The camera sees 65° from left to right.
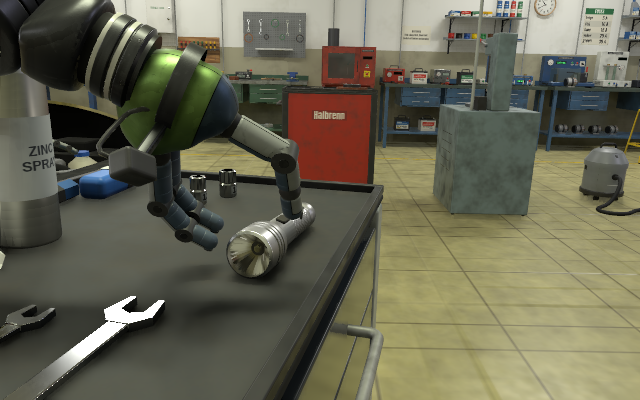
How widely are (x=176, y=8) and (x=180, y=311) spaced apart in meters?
7.574

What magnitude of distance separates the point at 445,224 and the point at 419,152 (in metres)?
3.193

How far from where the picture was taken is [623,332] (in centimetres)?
217.8

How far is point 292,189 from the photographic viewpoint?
399 mm

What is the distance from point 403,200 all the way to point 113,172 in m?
4.043

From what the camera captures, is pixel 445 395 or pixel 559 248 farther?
pixel 559 248

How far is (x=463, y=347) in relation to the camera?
2034 millimetres

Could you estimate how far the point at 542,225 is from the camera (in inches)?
143.95

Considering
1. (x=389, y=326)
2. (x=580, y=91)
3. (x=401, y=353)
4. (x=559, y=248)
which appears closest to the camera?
(x=401, y=353)

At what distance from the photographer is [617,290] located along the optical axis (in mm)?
2596

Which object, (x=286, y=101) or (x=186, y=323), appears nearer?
(x=186, y=323)

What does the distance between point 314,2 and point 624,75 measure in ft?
15.027

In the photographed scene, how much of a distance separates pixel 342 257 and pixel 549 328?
6.773ft

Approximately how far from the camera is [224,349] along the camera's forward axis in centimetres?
33.0

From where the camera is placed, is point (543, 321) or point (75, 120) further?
point (75, 120)

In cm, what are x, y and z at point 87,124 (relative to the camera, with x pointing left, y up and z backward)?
(122.9, 39.9, -263.5)

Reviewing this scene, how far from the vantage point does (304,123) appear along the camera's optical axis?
12.639ft

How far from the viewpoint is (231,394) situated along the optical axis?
0.285 meters

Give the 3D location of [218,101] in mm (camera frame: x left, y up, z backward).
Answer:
(70, 68, -345)

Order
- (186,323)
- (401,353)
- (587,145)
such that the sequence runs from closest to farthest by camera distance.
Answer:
(186,323) → (401,353) → (587,145)

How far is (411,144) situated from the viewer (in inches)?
290.09

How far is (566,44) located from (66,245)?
8.100 meters

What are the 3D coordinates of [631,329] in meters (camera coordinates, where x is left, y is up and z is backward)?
(-1.377, -0.573, -2.205)
